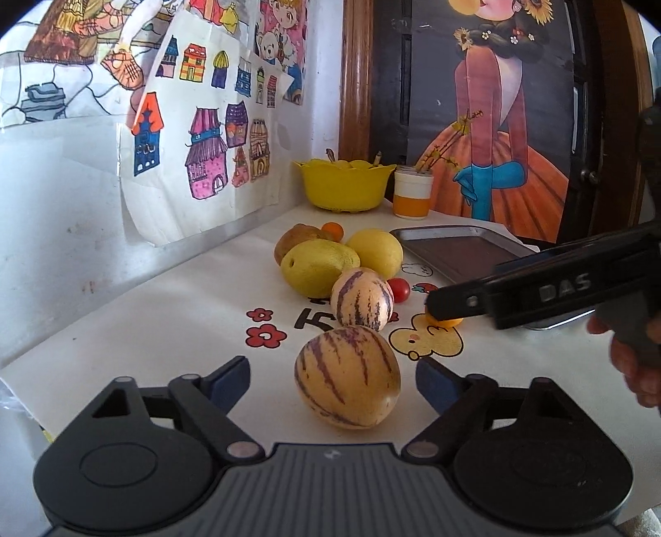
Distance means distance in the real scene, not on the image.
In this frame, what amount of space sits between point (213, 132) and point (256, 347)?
26.9cm

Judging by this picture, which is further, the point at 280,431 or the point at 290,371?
the point at 290,371

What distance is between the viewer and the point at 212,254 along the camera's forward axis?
1.129 feet

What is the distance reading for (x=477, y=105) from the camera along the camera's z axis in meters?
0.755

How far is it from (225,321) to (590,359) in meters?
0.318

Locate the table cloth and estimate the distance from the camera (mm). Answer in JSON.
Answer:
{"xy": [165, 314], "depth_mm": 212}

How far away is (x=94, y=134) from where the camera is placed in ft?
0.541

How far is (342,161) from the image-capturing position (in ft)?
1.833

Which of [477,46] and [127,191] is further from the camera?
[477,46]

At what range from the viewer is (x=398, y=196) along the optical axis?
1.974ft

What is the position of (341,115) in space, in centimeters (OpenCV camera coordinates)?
(2.2, -42.0, 66.8)

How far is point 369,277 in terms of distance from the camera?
0.223 m

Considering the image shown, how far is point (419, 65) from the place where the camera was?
0.738 meters

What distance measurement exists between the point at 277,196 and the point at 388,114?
0.537 meters

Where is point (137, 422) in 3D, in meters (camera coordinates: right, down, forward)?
(-0.049, 0.034, 0.060)

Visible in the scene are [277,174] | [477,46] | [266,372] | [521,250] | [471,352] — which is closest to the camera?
[266,372]

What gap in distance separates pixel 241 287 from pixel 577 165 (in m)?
1.129

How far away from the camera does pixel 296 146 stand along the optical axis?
61.5 centimetres

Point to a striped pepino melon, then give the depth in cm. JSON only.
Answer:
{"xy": [348, 375], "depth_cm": 13.0}
